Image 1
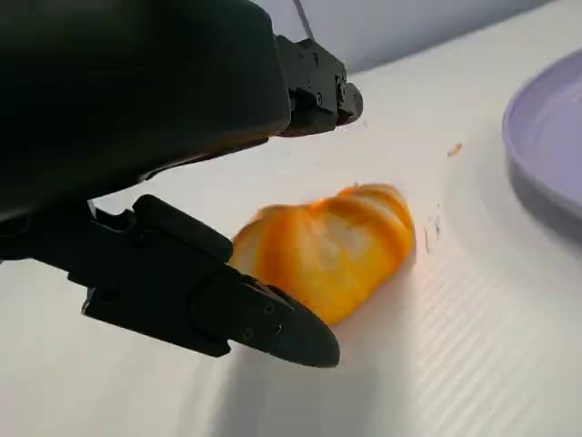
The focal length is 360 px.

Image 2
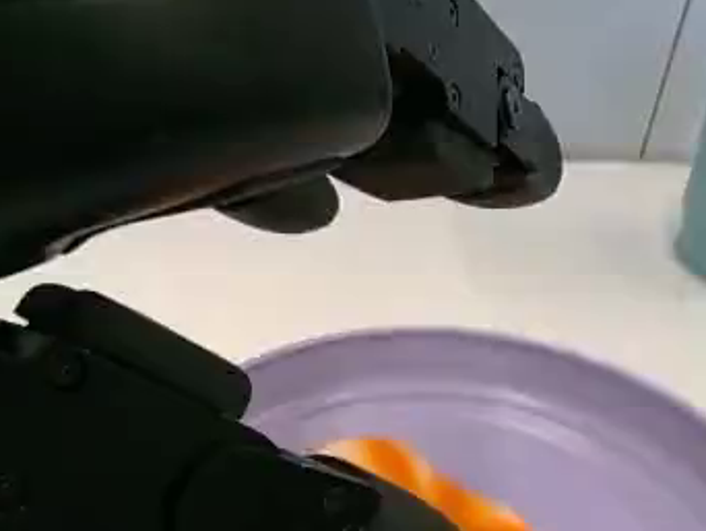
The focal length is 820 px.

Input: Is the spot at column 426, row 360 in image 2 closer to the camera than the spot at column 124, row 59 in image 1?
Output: no
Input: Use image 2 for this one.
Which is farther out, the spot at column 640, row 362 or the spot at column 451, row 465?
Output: the spot at column 640, row 362
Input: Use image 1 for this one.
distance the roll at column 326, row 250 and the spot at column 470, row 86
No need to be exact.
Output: about 23 centimetres
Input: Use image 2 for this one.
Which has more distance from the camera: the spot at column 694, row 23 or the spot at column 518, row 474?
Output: the spot at column 694, row 23
